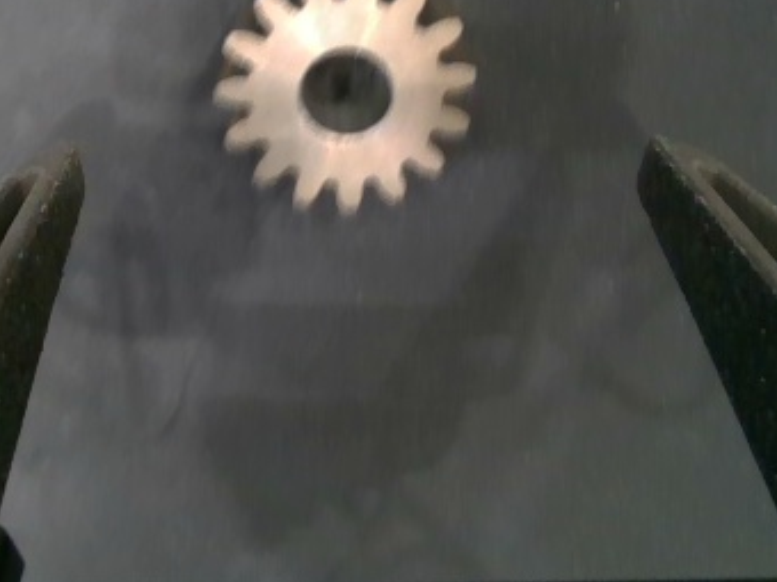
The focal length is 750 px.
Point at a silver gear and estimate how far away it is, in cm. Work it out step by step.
Location: (364, 26)
Edges: (244, 70), (445, 100)
Size in the image = √((445 - 244)² + (100 - 70)²) = 203 px
Real size ≈ 3.5 cm
Depth = focal length · real size / size in the image = 750 · 3.5 / 203 = 12.9 cm
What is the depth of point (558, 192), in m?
0.156
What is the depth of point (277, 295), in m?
0.168
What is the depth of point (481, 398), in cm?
18.0
